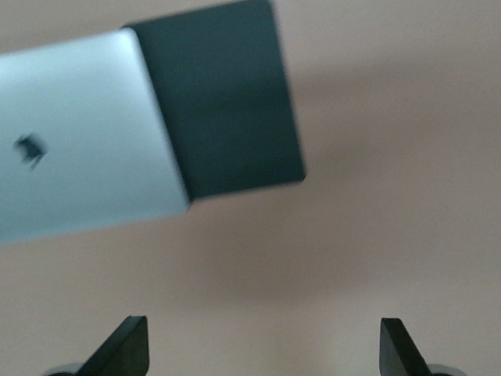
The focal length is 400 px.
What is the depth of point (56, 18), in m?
0.40
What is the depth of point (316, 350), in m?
0.58
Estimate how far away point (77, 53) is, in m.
0.40
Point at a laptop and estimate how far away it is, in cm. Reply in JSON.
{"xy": [68, 152], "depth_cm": 44.0}
